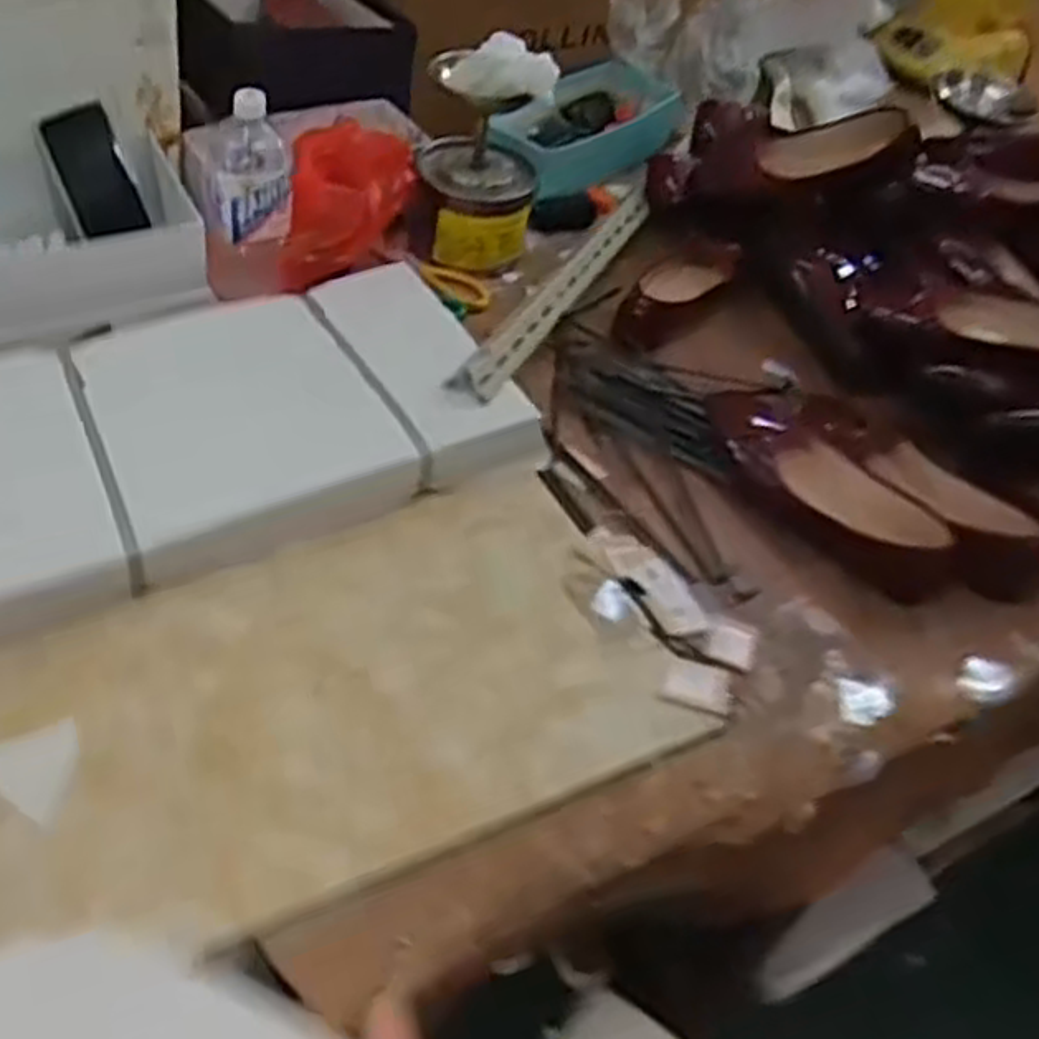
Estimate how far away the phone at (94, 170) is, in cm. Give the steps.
Edge pixels: (66, 109), (118, 235)
Physical size parallel to the image plane ≈ 14.6 cm
Size in pixels = √((118 − 66)² + (235 − 109)²) = 136 px
Focal length ≈ 1110 px
Depth = focal length × physical size / size in pixels = 1110 × 14.6 / 136 = 119.2 cm
